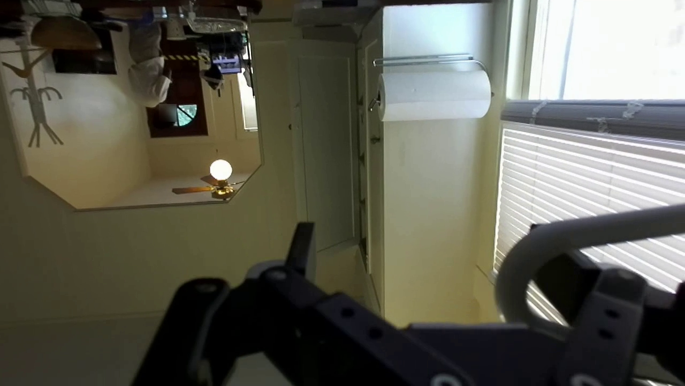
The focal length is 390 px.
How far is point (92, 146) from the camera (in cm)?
333.6
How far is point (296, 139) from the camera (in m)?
1.869
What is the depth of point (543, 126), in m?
0.925
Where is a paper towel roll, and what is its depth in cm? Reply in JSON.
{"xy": [421, 95], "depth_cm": 106.2}
